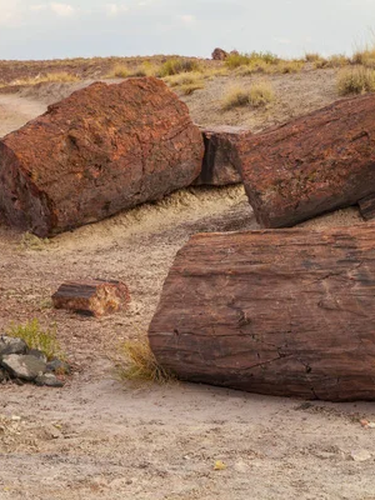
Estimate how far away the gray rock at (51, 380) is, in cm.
686.7
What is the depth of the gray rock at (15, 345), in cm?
727.7
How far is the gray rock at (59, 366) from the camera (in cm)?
717.6
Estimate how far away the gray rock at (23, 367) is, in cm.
693.4
